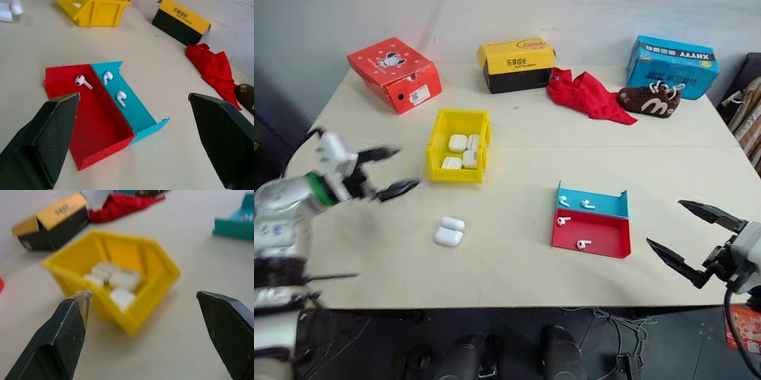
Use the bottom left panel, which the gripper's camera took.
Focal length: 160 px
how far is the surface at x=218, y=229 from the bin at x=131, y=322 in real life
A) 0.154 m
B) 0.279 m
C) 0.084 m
B
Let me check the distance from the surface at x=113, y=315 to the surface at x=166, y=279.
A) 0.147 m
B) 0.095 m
B
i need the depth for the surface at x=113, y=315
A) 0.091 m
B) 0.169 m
B
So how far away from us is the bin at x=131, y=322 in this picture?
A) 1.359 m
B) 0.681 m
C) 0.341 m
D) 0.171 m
D
